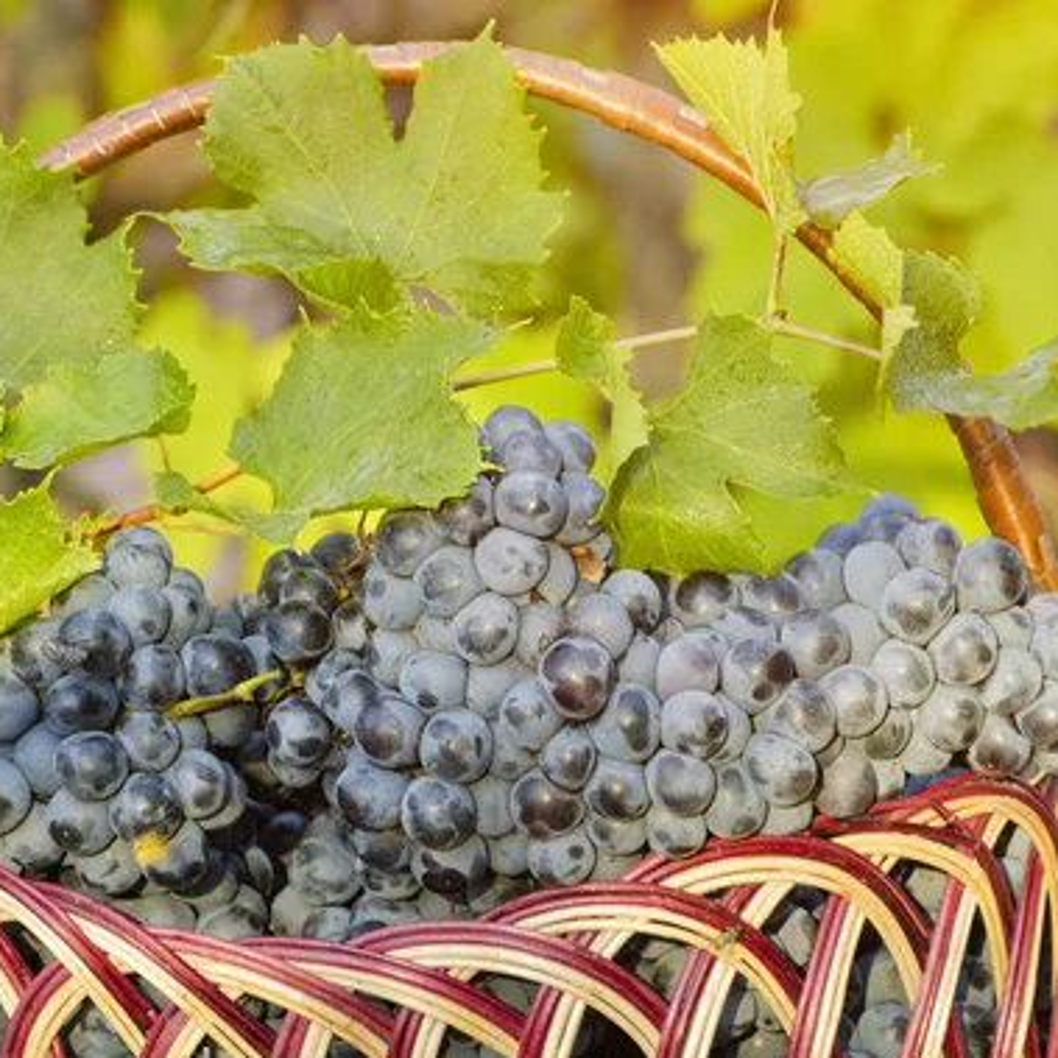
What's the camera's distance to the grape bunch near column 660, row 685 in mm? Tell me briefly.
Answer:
540 mm from the camera.
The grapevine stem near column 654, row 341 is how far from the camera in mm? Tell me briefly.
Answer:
Around 568 mm.
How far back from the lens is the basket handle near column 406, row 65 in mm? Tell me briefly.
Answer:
Roughly 592 mm from the viewpoint.
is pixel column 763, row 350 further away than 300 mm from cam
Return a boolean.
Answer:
True
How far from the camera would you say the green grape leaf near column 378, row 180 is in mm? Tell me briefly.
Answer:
Estimated at 588 mm.
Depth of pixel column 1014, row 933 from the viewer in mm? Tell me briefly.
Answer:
Roughly 540 mm from the viewpoint.
